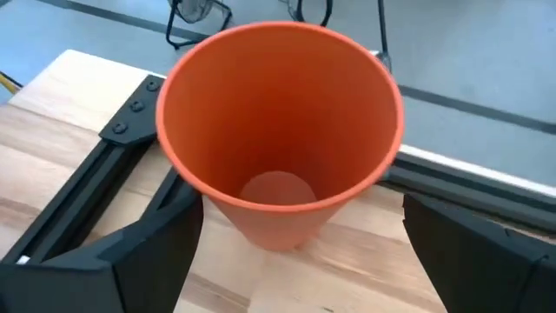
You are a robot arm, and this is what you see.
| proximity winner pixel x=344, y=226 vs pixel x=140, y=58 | Pixel x=344, y=226 |
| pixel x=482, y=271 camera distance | 7.0 cm |
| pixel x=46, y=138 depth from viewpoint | 21.1 cm |
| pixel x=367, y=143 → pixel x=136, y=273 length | 8.6 cm |
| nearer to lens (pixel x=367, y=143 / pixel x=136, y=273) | Pixel x=136, y=273 |
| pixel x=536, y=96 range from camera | 137.3 cm |
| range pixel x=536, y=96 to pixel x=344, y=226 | 174.3 cm |
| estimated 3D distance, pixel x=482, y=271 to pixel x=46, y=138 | 27.2 cm |
